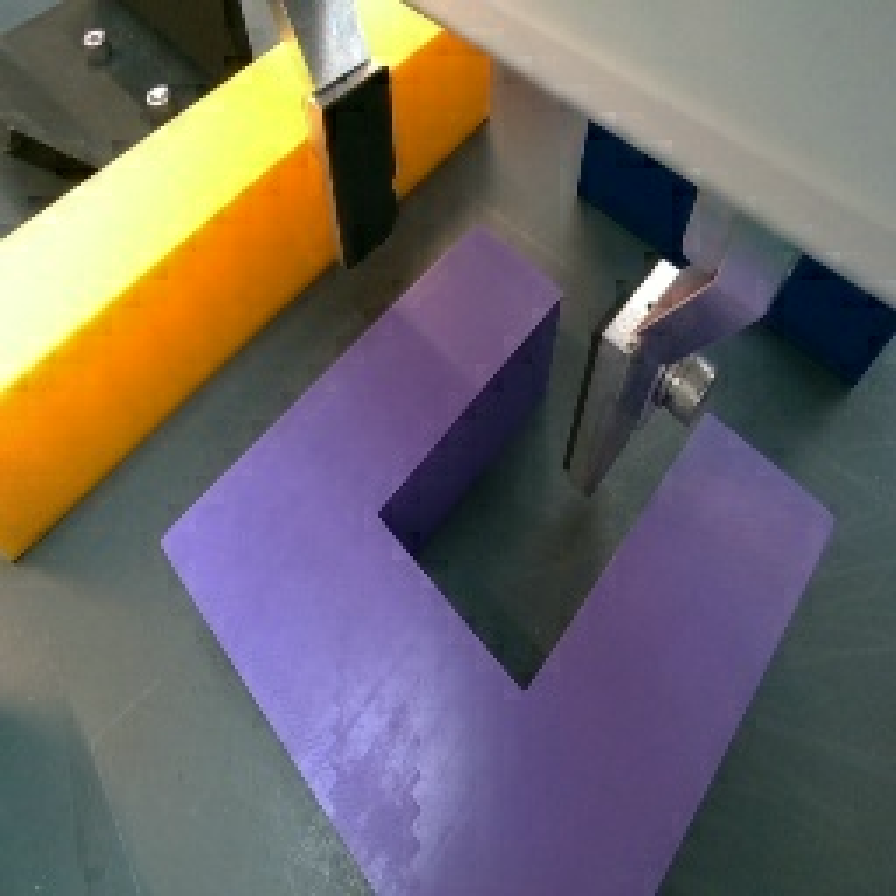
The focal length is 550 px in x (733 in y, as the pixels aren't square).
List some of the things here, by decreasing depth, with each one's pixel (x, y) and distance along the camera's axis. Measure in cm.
dark blue block: [820, 313]; 15.7 cm
yellow rectangular block: [124, 295]; 13.6 cm
purple U-shaped block: [442, 775]; 9.4 cm

